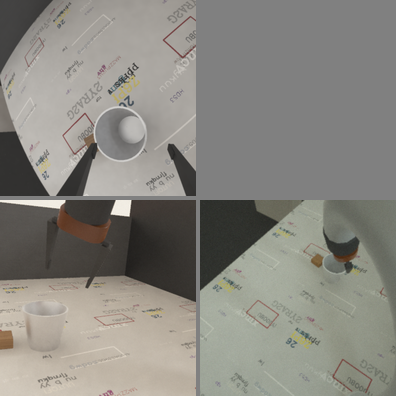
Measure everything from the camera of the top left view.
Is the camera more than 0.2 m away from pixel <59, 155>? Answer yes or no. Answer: yes
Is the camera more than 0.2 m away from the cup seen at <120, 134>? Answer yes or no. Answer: yes
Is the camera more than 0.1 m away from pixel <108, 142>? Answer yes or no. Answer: yes
